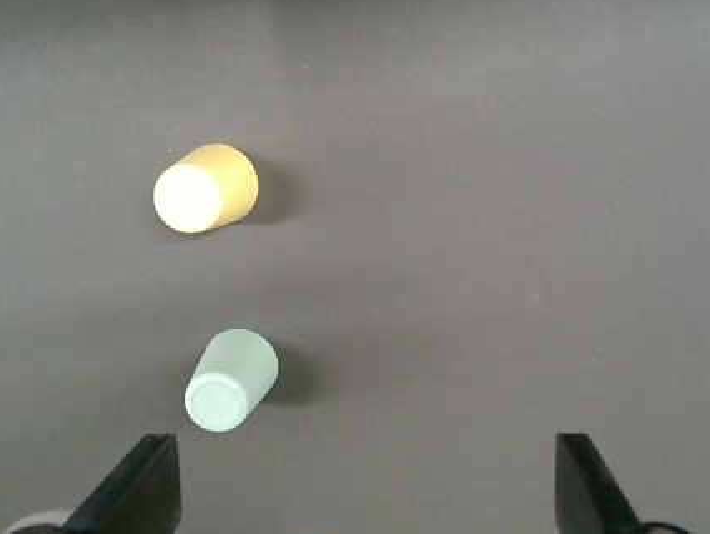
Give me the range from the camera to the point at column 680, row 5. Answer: 53.5 cm
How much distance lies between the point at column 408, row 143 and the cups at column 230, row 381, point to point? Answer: 26.3 cm
